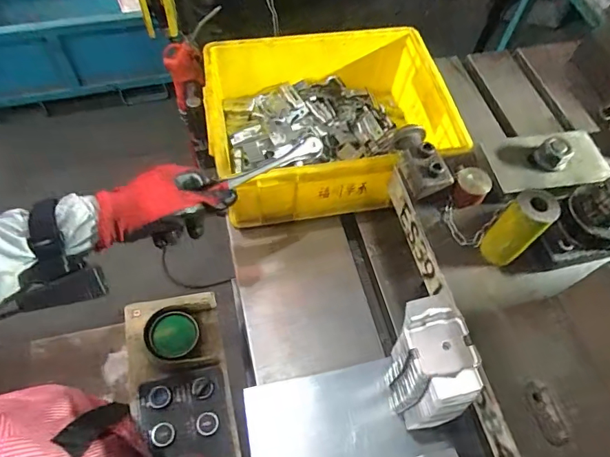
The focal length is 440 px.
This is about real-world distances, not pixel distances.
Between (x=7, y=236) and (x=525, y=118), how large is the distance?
0.881 meters

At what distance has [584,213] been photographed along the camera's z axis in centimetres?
47.8

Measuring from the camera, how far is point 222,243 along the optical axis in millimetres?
1673

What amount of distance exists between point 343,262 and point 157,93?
180.2 centimetres

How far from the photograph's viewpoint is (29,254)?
394 millimetres

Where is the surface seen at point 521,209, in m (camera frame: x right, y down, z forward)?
(0.208, -0.018, 0.423)

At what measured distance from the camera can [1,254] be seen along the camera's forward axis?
0.384m

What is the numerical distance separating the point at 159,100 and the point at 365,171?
1.846 metres

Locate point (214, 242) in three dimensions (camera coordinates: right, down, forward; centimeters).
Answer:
(-34.3, 5.4, 166.4)

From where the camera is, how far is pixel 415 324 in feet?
1.345

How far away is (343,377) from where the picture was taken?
545 mm

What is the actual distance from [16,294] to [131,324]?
0.308 metres

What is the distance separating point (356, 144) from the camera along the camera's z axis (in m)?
0.707

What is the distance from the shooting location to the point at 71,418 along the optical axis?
46.7cm

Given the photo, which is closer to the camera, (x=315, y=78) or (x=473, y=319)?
(x=473, y=319)

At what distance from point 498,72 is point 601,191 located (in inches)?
19.21

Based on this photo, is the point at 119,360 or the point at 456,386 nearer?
the point at 456,386

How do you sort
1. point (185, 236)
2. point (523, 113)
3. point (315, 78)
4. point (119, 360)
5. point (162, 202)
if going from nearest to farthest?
point (162, 202) → point (315, 78) → point (523, 113) → point (119, 360) → point (185, 236)

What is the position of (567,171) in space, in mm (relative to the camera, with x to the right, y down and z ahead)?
(320, -69, 534)

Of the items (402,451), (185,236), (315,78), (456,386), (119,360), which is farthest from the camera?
(185,236)

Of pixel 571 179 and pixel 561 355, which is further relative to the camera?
pixel 571 179

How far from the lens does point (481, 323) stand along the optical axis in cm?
45.4

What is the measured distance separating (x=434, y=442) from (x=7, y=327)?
58.83 inches
